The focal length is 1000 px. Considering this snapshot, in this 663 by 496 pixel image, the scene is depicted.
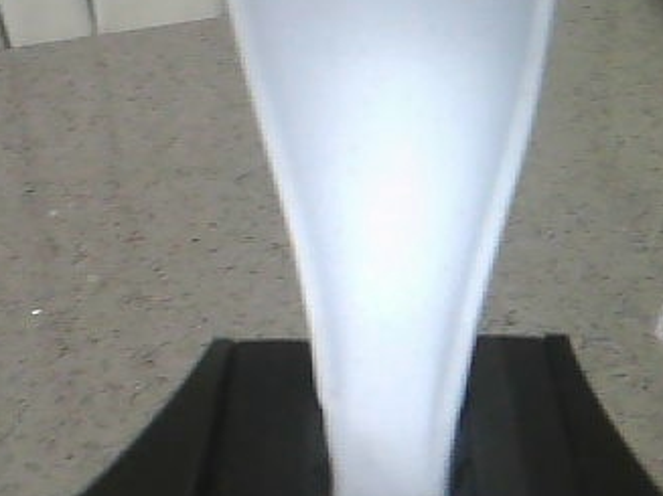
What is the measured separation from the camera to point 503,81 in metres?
0.104

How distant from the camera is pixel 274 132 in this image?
105 millimetres

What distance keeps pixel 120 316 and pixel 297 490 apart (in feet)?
1.513

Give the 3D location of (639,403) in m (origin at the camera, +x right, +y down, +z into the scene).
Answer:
(0.149, 0.075, 0.486)

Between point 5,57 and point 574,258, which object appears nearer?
point 574,258

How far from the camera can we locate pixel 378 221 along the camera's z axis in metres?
0.103

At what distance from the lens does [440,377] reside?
9.9 cm

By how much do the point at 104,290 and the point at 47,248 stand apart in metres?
0.050

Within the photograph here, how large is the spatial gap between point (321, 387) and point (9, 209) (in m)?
0.529

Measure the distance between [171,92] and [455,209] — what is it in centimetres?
59.3

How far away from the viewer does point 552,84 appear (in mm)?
669

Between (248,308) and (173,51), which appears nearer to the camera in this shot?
(248,308)

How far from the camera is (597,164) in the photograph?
610 mm

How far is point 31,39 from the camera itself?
28.12 inches

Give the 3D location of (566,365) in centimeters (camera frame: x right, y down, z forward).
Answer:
(2.5, 1.3, 10.8)

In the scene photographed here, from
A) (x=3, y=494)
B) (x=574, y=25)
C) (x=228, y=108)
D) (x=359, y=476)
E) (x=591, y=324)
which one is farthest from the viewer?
(x=574, y=25)

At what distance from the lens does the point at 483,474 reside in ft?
0.300

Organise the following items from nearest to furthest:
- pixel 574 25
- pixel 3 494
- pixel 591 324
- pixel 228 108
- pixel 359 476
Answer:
pixel 359 476 < pixel 3 494 < pixel 591 324 < pixel 228 108 < pixel 574 25

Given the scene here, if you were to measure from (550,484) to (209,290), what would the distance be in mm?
466

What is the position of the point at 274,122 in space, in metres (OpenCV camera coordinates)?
(-0.006, -0.013, 0.105)

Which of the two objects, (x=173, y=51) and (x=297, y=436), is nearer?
(x=297, y=436)

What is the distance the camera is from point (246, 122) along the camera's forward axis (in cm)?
64.7

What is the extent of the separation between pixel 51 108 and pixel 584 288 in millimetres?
362
